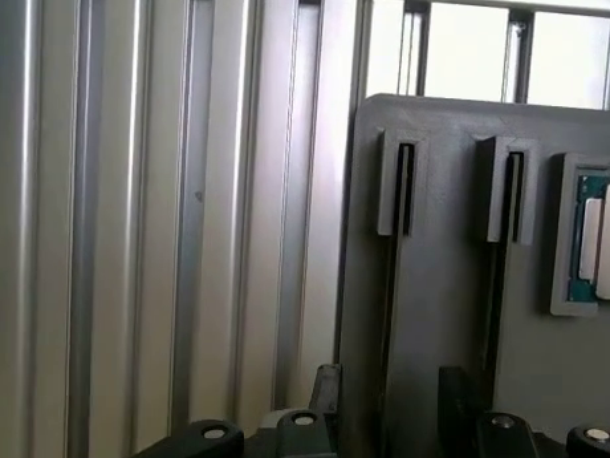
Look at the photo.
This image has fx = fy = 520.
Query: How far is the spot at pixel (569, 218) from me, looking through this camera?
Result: 17.6 centimetres
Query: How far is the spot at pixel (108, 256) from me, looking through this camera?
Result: 20.7 centimetres
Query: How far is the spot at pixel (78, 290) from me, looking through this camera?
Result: 21.0 centimetres
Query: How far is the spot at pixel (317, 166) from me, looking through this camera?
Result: 19.9 centimetres
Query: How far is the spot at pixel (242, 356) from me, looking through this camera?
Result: 20.7 centimetres
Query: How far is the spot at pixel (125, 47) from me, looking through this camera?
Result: 20.1 centimetres
